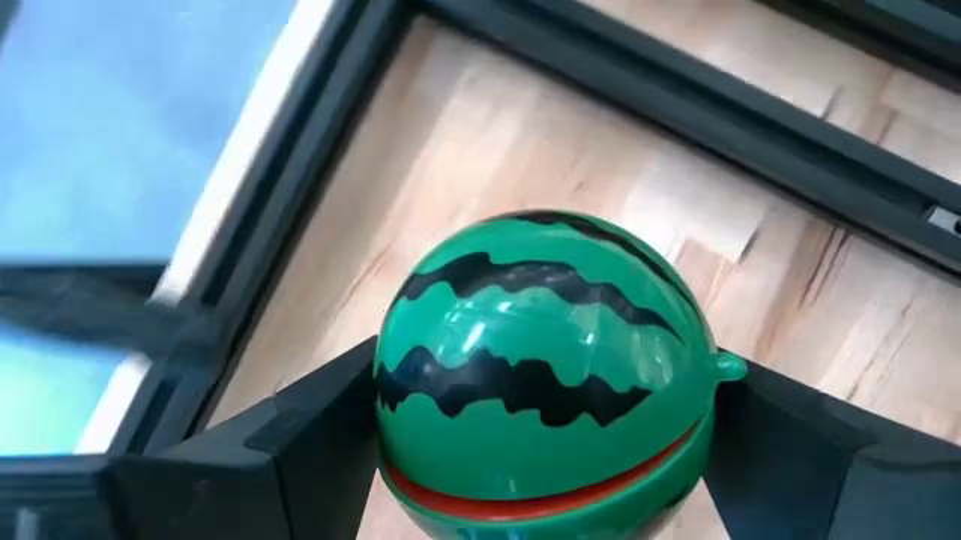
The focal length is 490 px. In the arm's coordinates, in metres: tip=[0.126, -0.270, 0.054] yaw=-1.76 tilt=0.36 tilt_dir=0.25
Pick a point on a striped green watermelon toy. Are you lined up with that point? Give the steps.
Striped green watermelon toy: at (542, 360)
Going straight down, the gripper lands at: (532, 354)
Offset right in the picture ≈ 0.005 m
Offset up in the picture ≈ 0.007 m
Picture right, in the arm's axes = (cos(yaw), sin(yaw)) = (cos(-1.76), sin(-1.76)) = (-0.188, -0.982)
Picture up, in the arm's axes = (-sin(yaw), cos(yaw)) = (0.982, -0.188)
Move = offset right · picture right + offset up · picture up = 0.005 · (-0.188, -0.982) + 0.007 · (0.982, -0.188) = (0.006, -0.006) m
Target = tip + move = (0.126, -0.270) + (0.006, -0.006) = (0.132, -0.276) m
Distance to move = √(0.006² + (-0.006)²) = 0.008 m
Lined up (within 0.02 m)? 0.008 < 0.02, so yes
